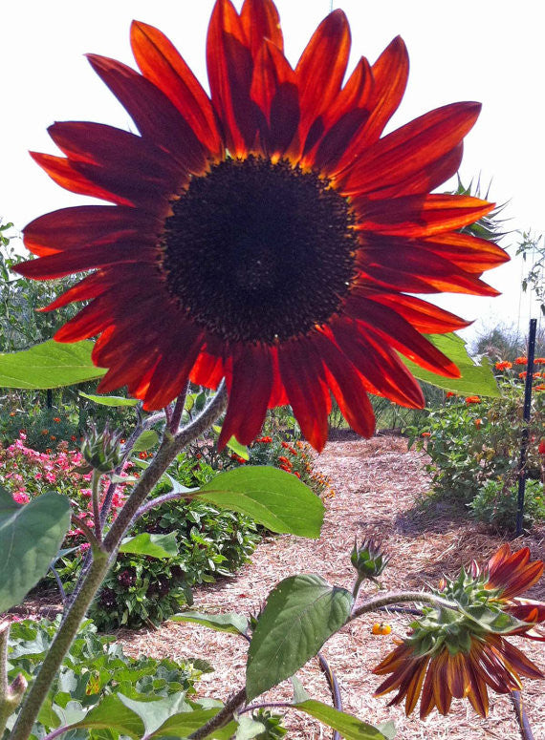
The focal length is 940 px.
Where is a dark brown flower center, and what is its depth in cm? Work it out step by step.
Position in the image: (259, 249)
Edges: (163, 251), (357, 247)
Span in the image = √((357 - 163)² + (251 - 247)²) = 194 px
True span ≈ 7.5 cm
Distance from the camera = focal length · true span / span in the image = 940 · 7.5 / 194 = 36.3 cm
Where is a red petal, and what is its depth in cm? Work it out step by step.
Position in the image: (88, 260)
Edges: (18, 270), (157, 249)
Span in the image = √((157 - 18)² + (270 - 249)²) = 141 px
True span ≈ 5.0 cm
Distance from the camera = focal length · true span / span in the image = 940 · 5.0 / 141 = 33.3 cm
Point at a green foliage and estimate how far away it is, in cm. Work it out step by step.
Position in the image: (294, 628)
Edges: (246, 690), (328, 583)
Span in the image = √((328 - 246)² + (690 - 583)²) = 135 px
True span ≈ 5.3 cm
Distance from the camera = focal length · true span / span in the image = 940 · 5.3 / 135 = 36.9 cm
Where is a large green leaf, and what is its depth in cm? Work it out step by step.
Position in the image: (267, 498)
Edges: (207, 483), (322, 517)
Span in the image = √((322 - 207)² + (517 - 483)²) = 120 px
True span ≈ 4.8 cm
Distance from the camera = focal length · true span / span in the image = 940 · 4.8 / 120 = 37.6 cm
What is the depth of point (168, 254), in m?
0.37
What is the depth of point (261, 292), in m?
0.36
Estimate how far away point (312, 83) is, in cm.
32.8
